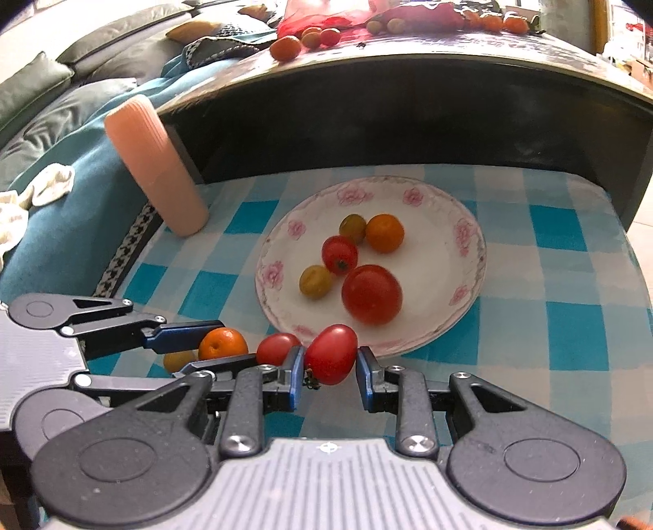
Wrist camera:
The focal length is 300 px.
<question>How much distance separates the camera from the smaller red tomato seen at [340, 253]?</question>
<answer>Close to 23.7 cm.</answer>
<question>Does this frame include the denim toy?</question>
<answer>Nope</answer>
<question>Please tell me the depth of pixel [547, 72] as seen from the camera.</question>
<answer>It's roughly 16.5 cm from the lens.</answer>
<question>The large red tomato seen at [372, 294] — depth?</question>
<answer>The depth is 19.7 cm.</answer>
